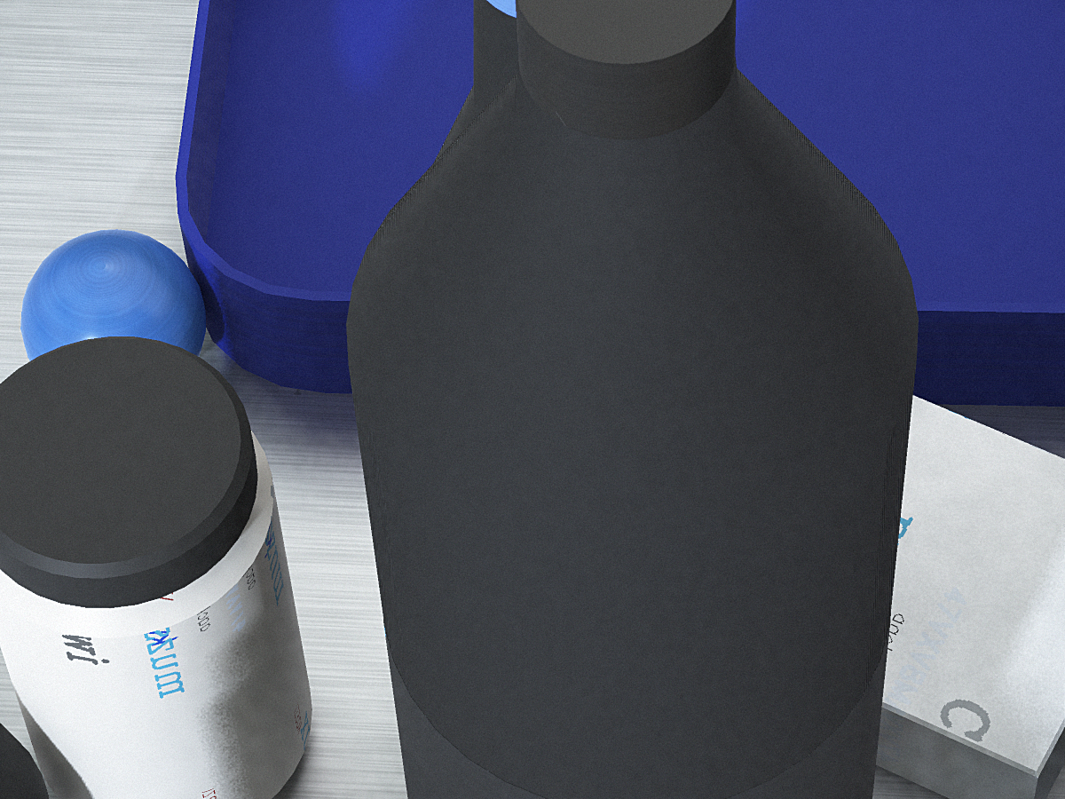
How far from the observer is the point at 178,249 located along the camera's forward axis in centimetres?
82.2

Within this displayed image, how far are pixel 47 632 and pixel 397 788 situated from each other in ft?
0.361

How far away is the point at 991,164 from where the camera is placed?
0.825 meters

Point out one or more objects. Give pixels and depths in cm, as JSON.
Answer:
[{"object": "ball", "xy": [112, 294], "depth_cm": 76.4}]

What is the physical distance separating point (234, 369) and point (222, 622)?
14.7cm

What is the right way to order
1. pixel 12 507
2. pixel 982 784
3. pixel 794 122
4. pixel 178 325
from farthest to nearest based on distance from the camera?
1. pixel 794 122
2. pixel 178 325
3. pixel 982 784
4. pixel 12 507

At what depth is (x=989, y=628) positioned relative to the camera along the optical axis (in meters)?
0.722

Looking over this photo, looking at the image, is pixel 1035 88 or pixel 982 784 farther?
pixel 1035 88

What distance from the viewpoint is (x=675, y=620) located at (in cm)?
50.7

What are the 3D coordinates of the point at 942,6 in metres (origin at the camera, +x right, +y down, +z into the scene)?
(0.104, -0.100, 0.854)

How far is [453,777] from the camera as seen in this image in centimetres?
57.6

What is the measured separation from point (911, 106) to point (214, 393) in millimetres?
246

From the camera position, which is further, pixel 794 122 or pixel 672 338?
pixel 794 122

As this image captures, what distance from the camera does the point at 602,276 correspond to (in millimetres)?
472

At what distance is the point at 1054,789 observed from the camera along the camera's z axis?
0.730m

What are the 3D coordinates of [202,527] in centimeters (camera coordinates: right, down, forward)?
(-6.3, 2.4, 64.4)

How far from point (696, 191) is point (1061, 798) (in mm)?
299

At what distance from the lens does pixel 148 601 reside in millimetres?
649
